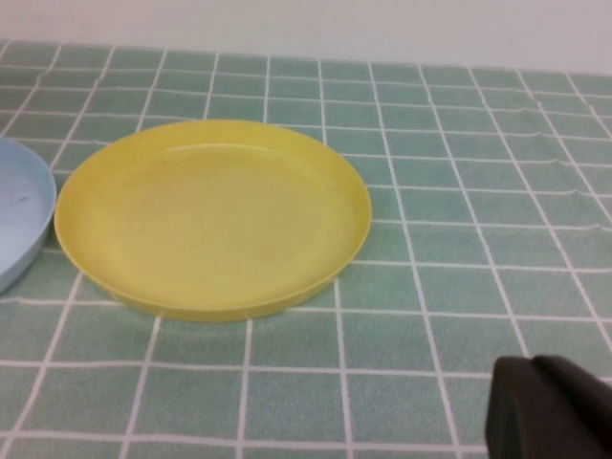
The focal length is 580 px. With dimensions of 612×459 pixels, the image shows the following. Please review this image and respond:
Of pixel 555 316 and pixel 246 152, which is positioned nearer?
pixel 555 316

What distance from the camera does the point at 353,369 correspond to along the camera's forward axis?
0.305 metres

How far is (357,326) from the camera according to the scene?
0.327m

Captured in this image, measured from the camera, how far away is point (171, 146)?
43.2cm

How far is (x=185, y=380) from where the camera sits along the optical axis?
0.960ft

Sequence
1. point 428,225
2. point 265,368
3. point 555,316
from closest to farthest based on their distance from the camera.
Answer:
point 265,368, point 555,316, point 428,225

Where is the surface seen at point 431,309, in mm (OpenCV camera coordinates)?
(78, 43, 341)

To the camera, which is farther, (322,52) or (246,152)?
(322,52)

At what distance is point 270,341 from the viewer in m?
0.314

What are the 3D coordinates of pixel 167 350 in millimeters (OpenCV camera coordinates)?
(-69, 60, 305)

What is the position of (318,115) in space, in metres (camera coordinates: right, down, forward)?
(0.018, -0.104, 0.497)

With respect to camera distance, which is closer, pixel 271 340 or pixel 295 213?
pixel 271 340

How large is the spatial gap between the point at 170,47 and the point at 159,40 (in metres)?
0.012

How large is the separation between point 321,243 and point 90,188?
6.29 inches

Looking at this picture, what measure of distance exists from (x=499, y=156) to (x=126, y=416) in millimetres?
344

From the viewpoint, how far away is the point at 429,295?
0.349 m

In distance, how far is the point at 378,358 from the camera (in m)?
0.311

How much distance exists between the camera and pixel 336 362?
0.307 m

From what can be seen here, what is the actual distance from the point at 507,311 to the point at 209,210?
198 mm

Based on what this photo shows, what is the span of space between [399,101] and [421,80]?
4.8cm

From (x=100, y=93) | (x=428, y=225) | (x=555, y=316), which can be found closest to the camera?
(x=555, y=316)

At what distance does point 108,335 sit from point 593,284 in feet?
0.963

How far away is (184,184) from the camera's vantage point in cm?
40.8
